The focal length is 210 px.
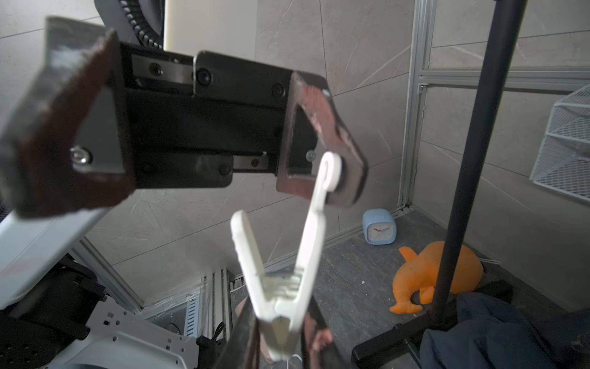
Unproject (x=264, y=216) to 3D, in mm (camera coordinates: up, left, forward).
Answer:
(-95, 67, 671)

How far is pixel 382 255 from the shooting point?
622mm

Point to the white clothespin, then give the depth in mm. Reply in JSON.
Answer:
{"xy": [287, 281], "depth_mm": 72}

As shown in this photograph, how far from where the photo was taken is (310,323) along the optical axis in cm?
7.2

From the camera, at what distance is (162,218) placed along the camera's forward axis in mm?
581

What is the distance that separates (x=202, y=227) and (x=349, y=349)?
48.2 centimetres

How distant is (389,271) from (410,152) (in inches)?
14.83

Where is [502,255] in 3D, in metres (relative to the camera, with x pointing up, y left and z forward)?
(-0.171, -0.568, 0.537)

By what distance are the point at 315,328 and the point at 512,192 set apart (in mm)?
667

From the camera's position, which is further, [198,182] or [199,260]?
[199,260]

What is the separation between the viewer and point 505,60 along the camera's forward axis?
0.692 feet

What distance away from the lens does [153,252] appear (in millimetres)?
615

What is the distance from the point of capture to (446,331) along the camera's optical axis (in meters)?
0.429

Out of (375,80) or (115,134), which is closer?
(115,134)

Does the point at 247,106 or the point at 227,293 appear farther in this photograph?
the point at 227,293

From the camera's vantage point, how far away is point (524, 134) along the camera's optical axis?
433mm

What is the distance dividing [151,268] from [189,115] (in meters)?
0.691

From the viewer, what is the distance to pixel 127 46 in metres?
0.097
